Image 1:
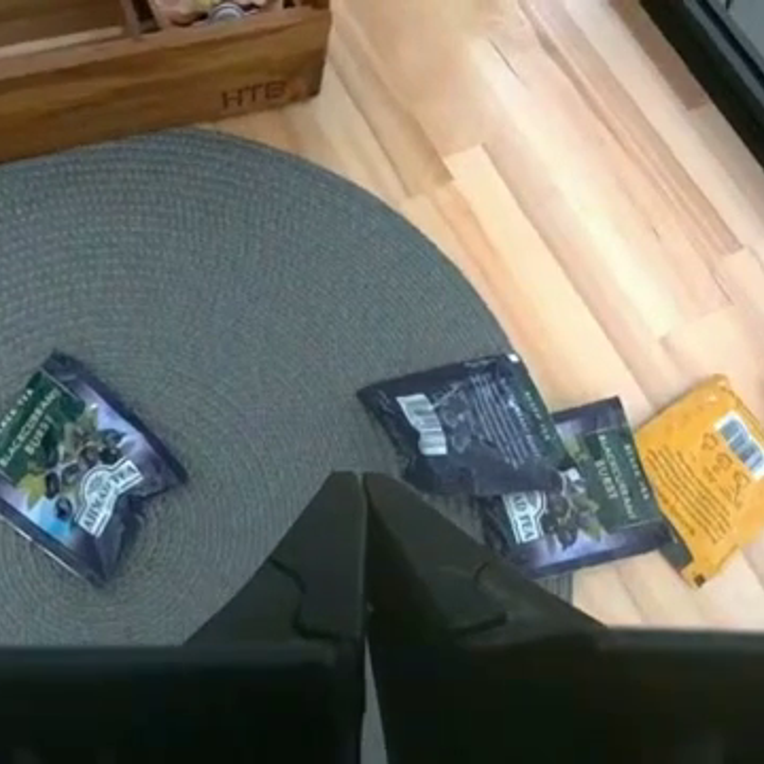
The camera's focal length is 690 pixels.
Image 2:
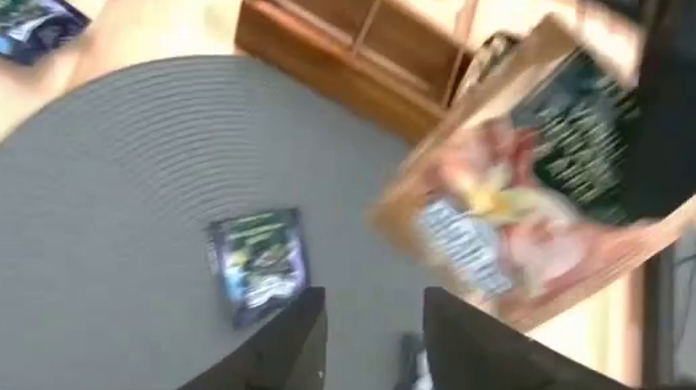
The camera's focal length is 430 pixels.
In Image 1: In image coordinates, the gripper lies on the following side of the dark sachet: right.
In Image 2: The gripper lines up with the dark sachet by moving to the left.
